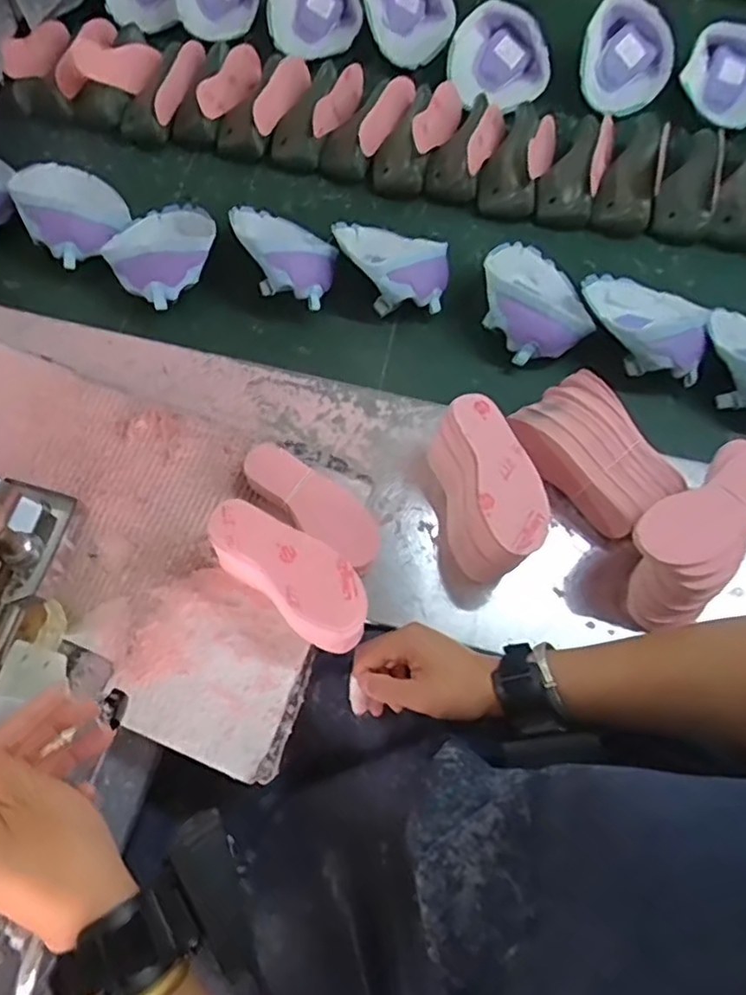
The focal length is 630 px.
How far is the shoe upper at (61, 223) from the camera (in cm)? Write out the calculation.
Opposite edges: (17, 172), (99, 254)
Real size ≈ 14.1 cm
Size in the image = √((99 − 17)² + (254 − 172)²) = 116 px
Distance from the camera = focal length × real size ÷ size in the image = 630 × 14.1 ÷ 116 = 76.6 cm
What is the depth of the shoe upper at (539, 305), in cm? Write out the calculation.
Opposite edges: (488, 253), (565, 353)
Real size ≈ 14.1 cm
Size in the image = √((565 − 488)² + (353 − 253)²) = 126 px
Distance from the camera = focal length × real size ÷ size in the image = 630 × 14.1 ÷ 126 = 70.5 cm
